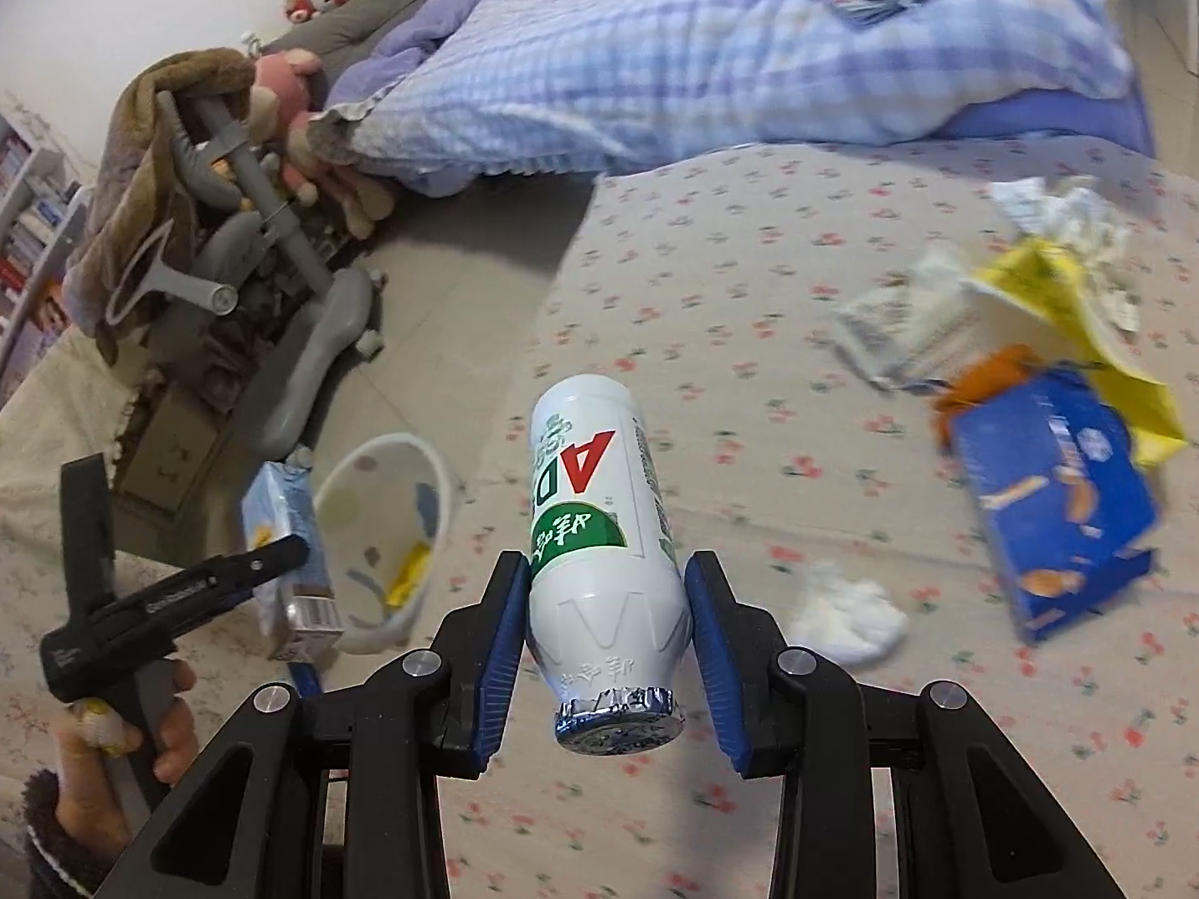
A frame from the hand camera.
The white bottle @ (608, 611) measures 0.032 meters across.
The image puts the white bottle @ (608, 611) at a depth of 0.096 meters.
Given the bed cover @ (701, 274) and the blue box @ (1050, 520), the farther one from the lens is the bed cover.
